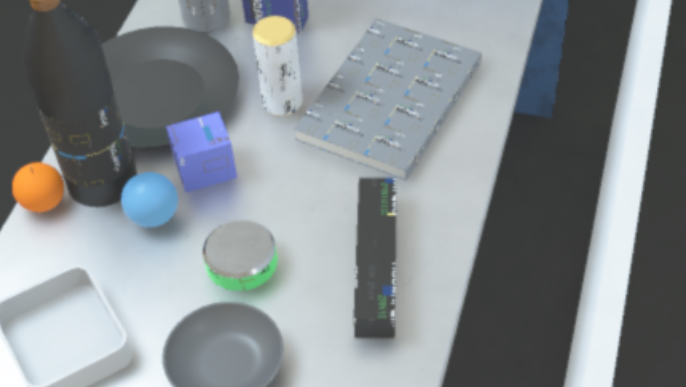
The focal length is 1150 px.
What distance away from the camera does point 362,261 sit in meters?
1.317

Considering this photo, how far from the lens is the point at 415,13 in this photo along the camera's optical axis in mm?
1641

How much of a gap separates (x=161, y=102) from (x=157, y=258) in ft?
0.840

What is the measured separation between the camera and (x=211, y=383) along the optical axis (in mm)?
1266

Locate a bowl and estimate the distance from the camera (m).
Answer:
(222, 354), 1.289 m

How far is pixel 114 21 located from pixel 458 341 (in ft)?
3.915

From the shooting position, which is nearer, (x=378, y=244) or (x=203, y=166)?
(x=378, y=244)

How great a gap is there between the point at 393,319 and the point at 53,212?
0.460m

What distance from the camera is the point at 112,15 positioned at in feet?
9.104

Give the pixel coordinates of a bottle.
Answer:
(75, 99)

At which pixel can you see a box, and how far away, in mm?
(201, 152), 1401 mm

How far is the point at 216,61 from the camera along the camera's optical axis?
157.5 cm

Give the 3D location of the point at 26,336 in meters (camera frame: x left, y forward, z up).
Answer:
(0.357, 1.317, -0.162)

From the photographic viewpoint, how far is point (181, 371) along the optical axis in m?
1.269

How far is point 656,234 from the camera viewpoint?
228.8 centimetres

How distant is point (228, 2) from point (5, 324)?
565 millimetres

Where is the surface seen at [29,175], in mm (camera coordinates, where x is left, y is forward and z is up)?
(376, 1401, 21)

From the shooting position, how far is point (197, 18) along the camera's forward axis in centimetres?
160.6
